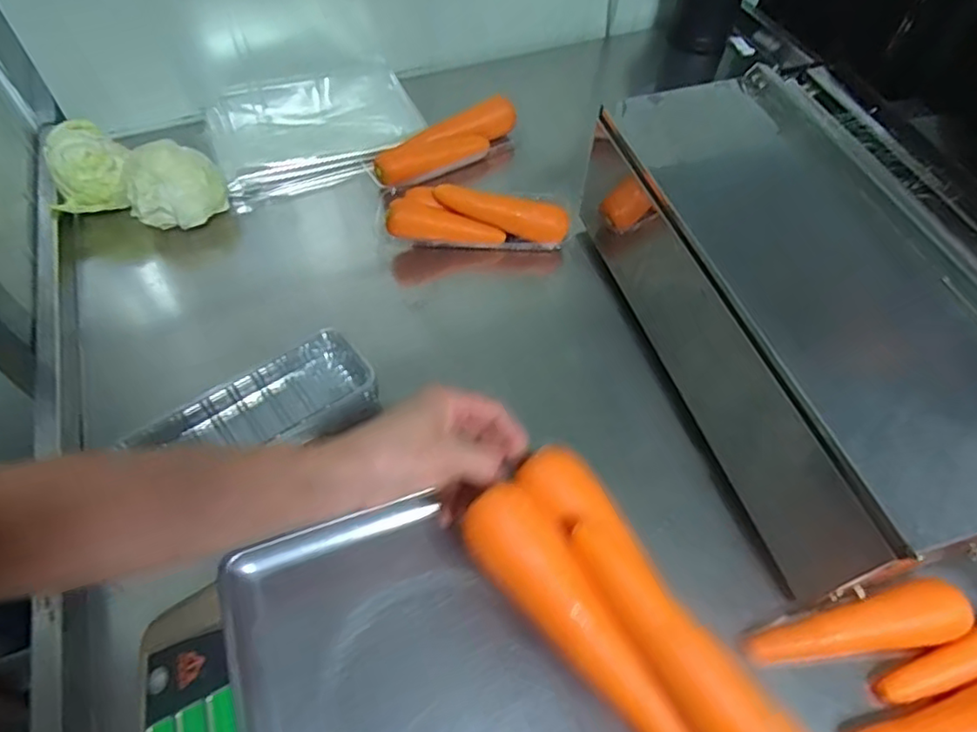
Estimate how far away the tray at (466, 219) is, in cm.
74.1
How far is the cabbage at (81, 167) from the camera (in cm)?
73.4
